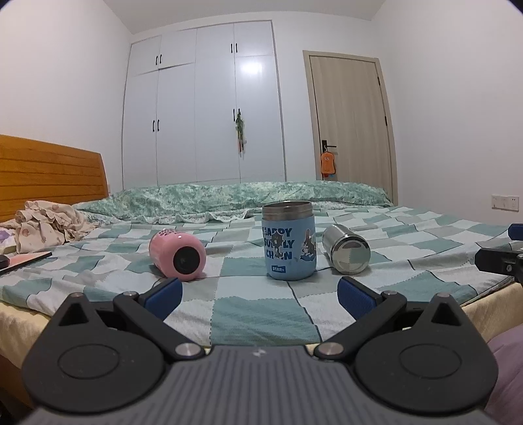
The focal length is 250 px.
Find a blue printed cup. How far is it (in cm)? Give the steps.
Location: (289, 241)
Edges: (263, 242), (315, 239)
Size in pixels = √((315 − 263)² + (242 − 239)²) = 52 px
True size ≈ 7.9 cm
Depth = focal length × true size ÷ size in pixels = 250 × 7.9 ÷ 52 = 38.0 cm
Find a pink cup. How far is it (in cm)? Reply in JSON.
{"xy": [177, 255], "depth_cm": 36.5}
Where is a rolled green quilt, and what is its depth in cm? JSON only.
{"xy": [228, 199], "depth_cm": 122.9}
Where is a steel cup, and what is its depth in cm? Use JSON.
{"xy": [346, 249], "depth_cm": 35.6}
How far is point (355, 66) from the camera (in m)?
2.238
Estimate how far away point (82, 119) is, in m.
1.583
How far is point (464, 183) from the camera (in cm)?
137.9
